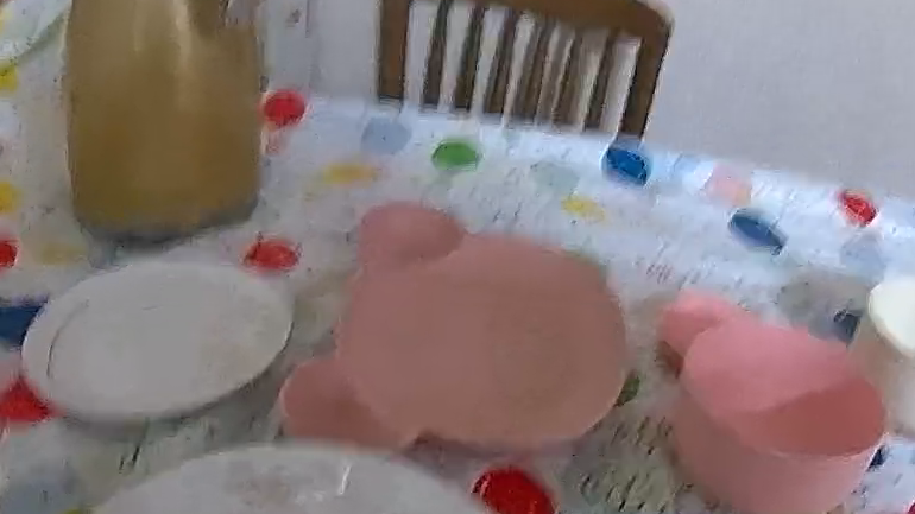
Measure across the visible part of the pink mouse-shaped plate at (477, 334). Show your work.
Actual size ≈ 15.8 cm
Edge pixels: (340, 313), (616, 401)
Size in pixels = √((616 - 340)² + (401 - 313)²) = 290 px
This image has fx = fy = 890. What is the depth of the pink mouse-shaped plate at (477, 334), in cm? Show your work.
Distance from the camera = focal length × actual size / size in pixels = 890 × 15.8 / 290 = 48.5 cm
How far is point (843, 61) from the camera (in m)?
1.395
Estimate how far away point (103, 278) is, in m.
0.508
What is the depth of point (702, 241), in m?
0.672
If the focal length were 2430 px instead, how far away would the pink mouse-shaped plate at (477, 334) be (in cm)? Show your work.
Distance from the camera = focal length × actual size / size in pixels = 2430 × 15.8 / 290 = 132.4 cm
